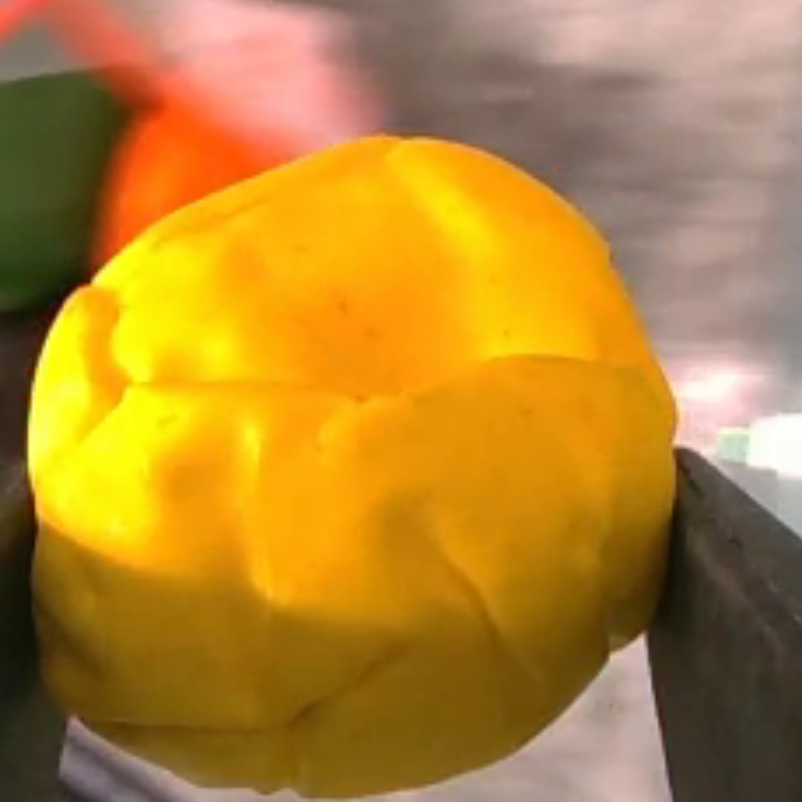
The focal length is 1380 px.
1. I'm curious how wide the yellow toy fruit at (351, 432) is. I need it in cm. No need to be exact.
6 centimeters
2. How far is the yellow toy fruit at (351, 432) from me, looking through this camera in cm? No need to be exact.
11 centimeters
